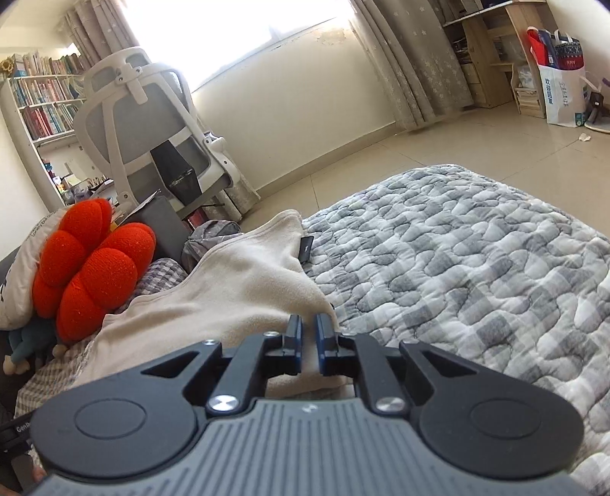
Give the depth of the point at x=323, y=122 relative to the camera.
A) 0.923 metres
B) 9.219 metres
C) 1.987 metres
D) 4.281 metres
Answer:
C) 1.987 metres
depth from camera for the point at x=383, y=482
A) 0.008 metres
B) 0.072 metres
C) 0.034 metres
D) 0.016 metres
Answer:
C) 0.034 metres
From where this photo was taken, how far away is the point at x=311, y=26?
A) 2.527 metres
B) 1.619 metres
Answer:
B) 1.619 metres
